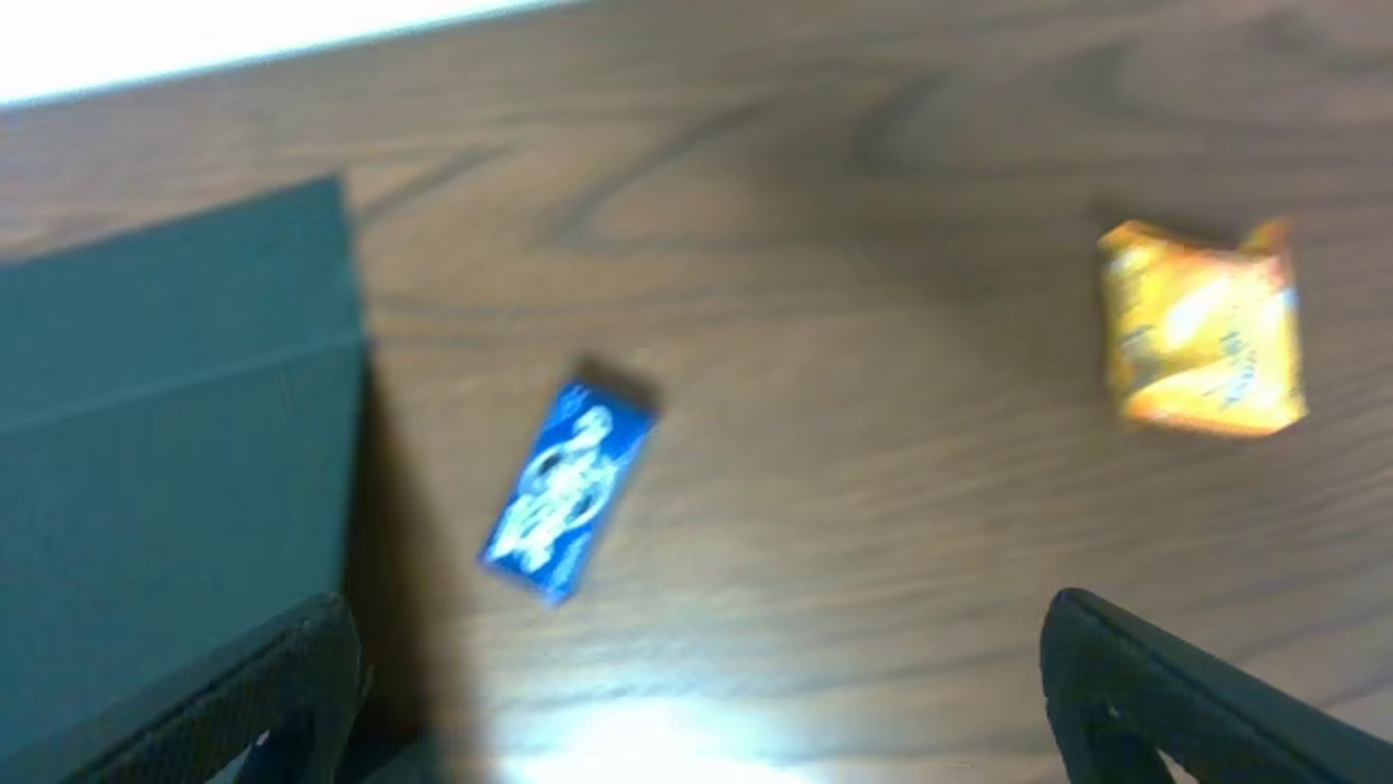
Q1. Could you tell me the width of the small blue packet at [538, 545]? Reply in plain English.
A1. I'd put it at 0.036 m.

